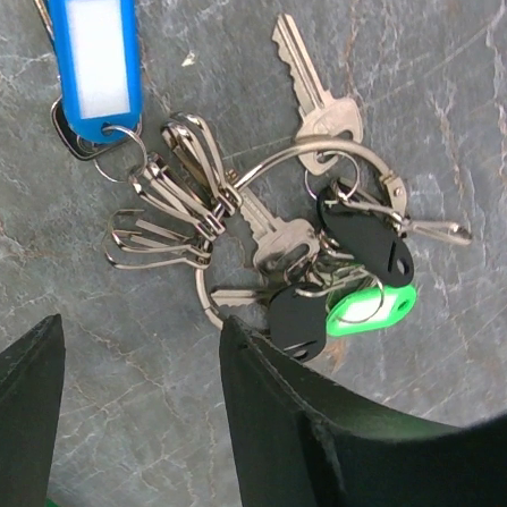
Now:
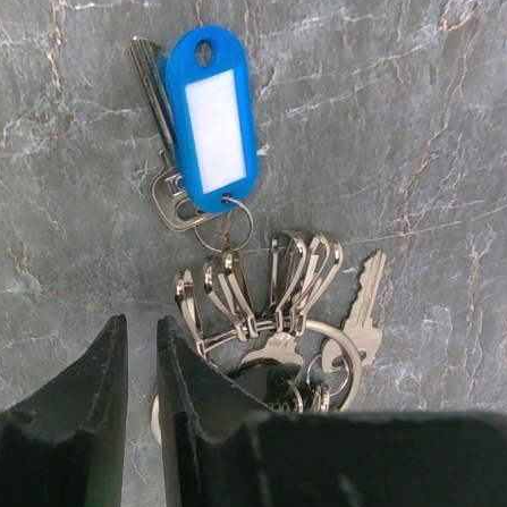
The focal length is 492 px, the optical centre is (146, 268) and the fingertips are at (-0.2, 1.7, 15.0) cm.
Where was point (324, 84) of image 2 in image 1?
out of view
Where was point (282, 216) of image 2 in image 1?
[230, 120]
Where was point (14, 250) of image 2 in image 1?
out of view
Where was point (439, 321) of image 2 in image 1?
[427, 190]
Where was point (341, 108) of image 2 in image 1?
out of view
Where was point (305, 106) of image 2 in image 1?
[216, 4]
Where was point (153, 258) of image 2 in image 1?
[118, 193]
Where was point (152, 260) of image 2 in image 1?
[118, 196]
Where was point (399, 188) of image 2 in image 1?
[339, 63]
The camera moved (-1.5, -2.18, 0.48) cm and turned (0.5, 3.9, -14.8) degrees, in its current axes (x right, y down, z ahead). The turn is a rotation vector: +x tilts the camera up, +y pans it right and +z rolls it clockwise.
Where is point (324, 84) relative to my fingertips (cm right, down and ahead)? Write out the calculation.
In image 1: out of view, so can't triangulate
Estimated depth ≈ 13.0 cm
Right of the camera = (x - centre x) · depth / focal length = (324 - 146) · 13.0 / 492 = 4.7 cm
Down from the camera = (y - centre y) · depth / focal length = (84 - 268) · 13.0 / 492 = -4.9 cm
From the fingertips = (right, down, depth) - fingertips = (4.7, -4.9, 13.0) - (-0.2, 1.7, 15.0) = (4.9, -6.6, -2.0) cm
Would the fingertips close on that exact spot? no
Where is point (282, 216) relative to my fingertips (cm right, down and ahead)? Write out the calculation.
In image 1: (230, 120)
Lens distortion: small
Corrected for the turn = (230, 120) rotated by (-0.5, -3.9, 14.8) degrees = (230, 148)
Shift in y = 148 - 216 = -68 px
Pixels from centre = 148 - 268 = -120 px
Depth = (focal length · move down - pixels from centre · move ahead) / shift = (492 · (-2.18) - (-120) · 0.48) / (-68) = (-1072.56 - (-57.6)) / (-68) = -1014.96 / (-68) = 14.9 cm
Right of the camera = (x - centre x) · depth / focal length = (282 - 146) · 14.9 / 492 = 4.1 cm
Down from the camera = (y - centre y) · depth / focal length = (216 - 268) · 14.9 / 492 = -1.6 cm
From the fingertips = (right, down, depth) - fingertips = (4.1, -1.6, 14.9) - (-0.2, 1.7, 15.0) = (4.3, -3.3, -0.1) cm
Would the fingertips close on that exact spot? no
